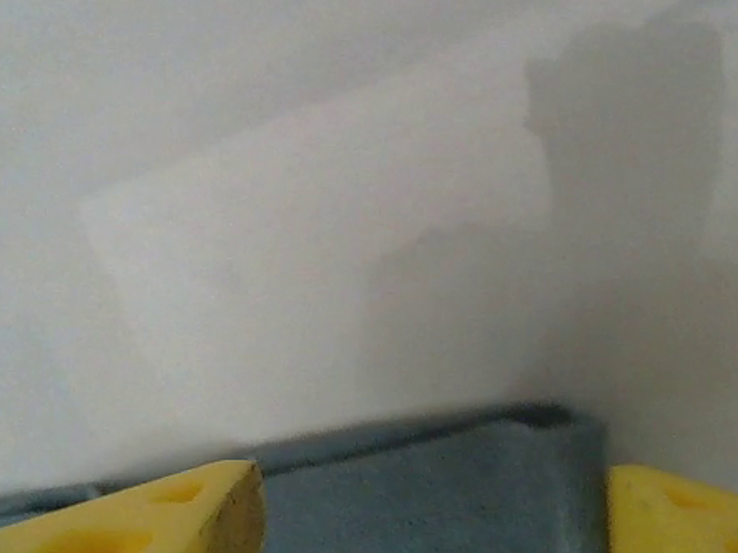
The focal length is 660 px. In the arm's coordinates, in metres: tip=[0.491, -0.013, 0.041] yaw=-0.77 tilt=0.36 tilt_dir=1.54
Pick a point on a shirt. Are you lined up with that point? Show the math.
Shirt: pixel (428, 527)
Going straight down, the gripper lands at: (459, 437)
Error right in the image: about -0.006 m
Error up in the image: about -0.018 m
Image right, in the arm's axes = (cos(yaw), sin(yaw)) = (cos(-0.77), sin(-0.77)) = (0.718, -0.696)
Image up, in the arm's axes = (-sin(yaw), cos(yaw)) = (0.696, 0.718)
Move = error right * image right + error up * image up = -0.006 * (0.718, -0.696) + (-0.018) * (0.696, 0.718) = (-0.017, -0.009) m
Target = tip + move = (0.491, -0.013) + (-0.017, -0.009) = (0.474, -0.022) m
Distance to move = sqrt((-0.017)^2 + (-0.009)^2) = 0.019 m
Lined up (within 0.02 m)? 0.019 < 0.02, so yes
